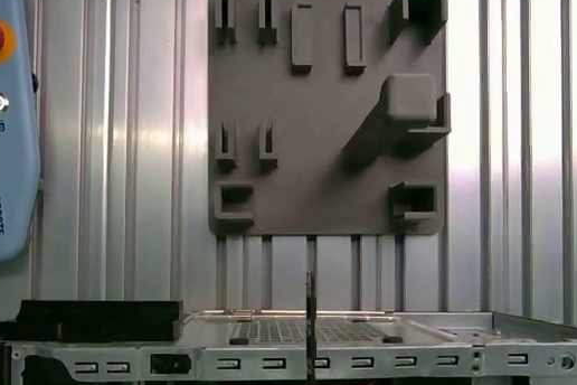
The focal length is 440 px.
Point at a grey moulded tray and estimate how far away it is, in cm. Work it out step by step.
Location: (329, 104)
Edges: (209, 109), (448, 109)
Apparent size = 448 - 209 = 239 px
Physical size ~ 20.1 cm
Distance = focal length * physical size / apparent size = 440 * 20.1 / 239 = 37.0 cm
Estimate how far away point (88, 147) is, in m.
0.380
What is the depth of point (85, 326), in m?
0.232
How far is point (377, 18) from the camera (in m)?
0.393
